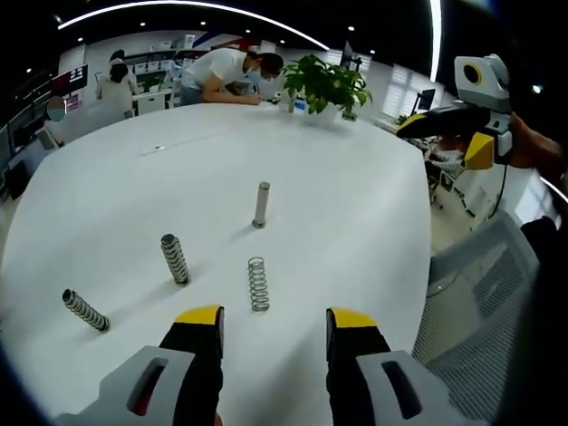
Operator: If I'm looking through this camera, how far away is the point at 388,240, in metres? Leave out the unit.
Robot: 0.259
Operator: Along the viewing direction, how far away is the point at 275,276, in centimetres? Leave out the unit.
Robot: 18.1
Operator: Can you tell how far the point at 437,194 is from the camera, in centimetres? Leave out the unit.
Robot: 304.4
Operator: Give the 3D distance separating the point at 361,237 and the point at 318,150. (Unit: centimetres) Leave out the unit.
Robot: 31.8
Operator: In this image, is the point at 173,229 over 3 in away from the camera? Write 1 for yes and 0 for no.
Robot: 1
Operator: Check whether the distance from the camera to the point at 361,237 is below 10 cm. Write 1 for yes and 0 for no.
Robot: 0
